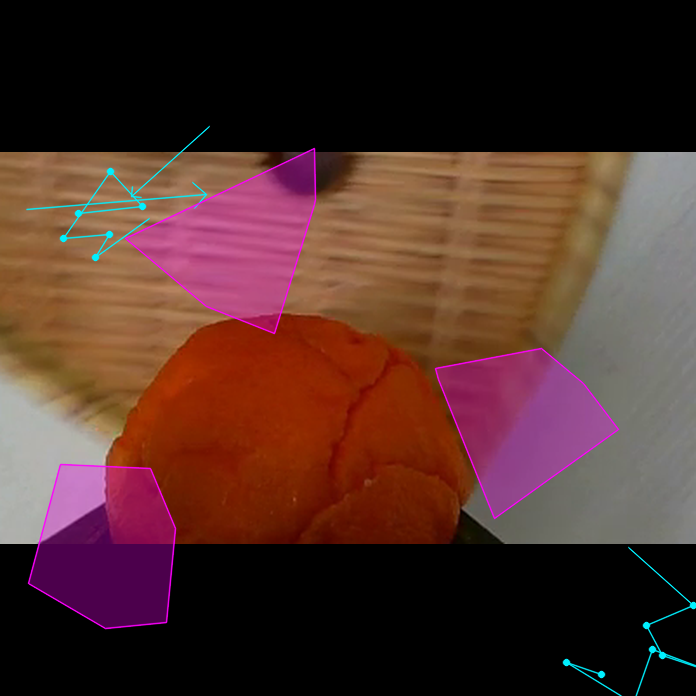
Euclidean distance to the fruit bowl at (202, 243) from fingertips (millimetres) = 84
